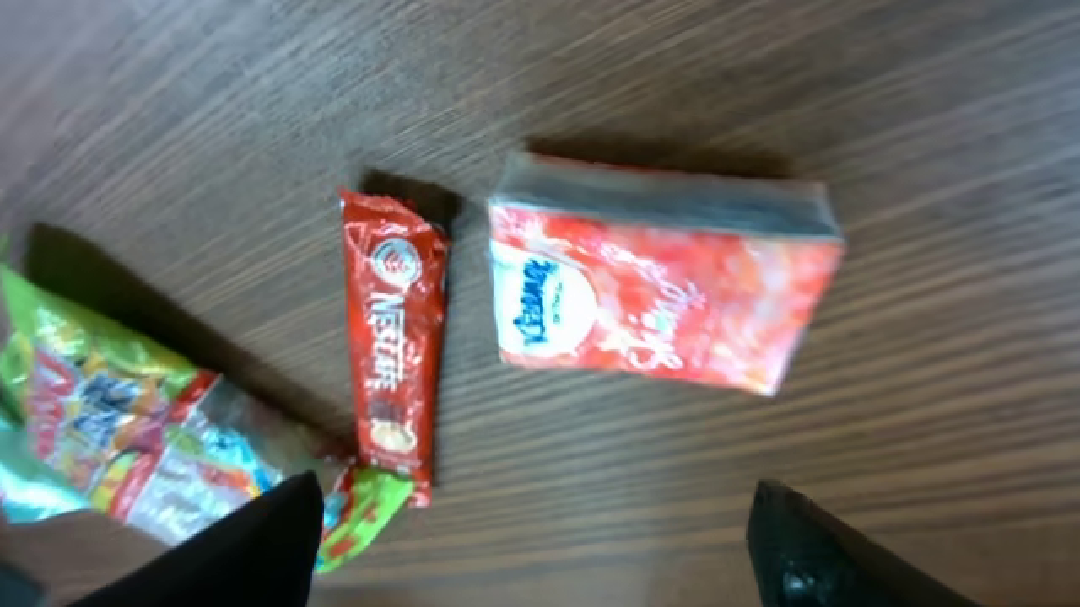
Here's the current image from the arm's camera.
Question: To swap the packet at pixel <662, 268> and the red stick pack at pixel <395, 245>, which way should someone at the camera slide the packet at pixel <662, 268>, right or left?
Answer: Left.

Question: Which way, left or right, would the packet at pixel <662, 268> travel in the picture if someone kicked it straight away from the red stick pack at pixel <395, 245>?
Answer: Right.

